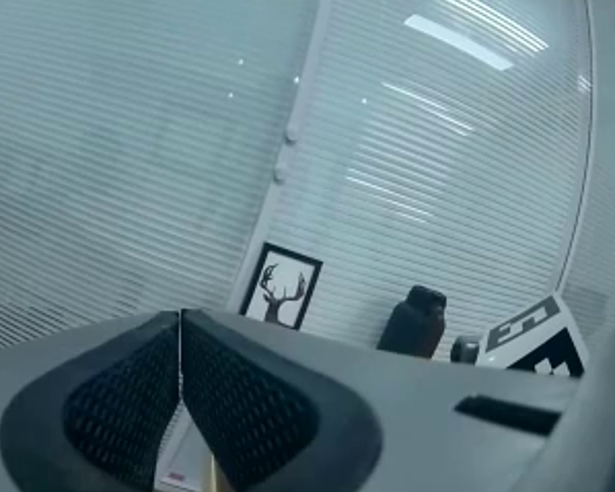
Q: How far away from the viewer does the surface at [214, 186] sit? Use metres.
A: 0.730
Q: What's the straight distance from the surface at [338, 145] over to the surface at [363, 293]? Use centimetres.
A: 39.5
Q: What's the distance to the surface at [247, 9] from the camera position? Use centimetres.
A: 63.0
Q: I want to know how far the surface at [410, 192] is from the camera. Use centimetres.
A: 86.2
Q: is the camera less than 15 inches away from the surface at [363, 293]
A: No.
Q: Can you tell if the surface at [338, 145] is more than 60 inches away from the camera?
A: No.
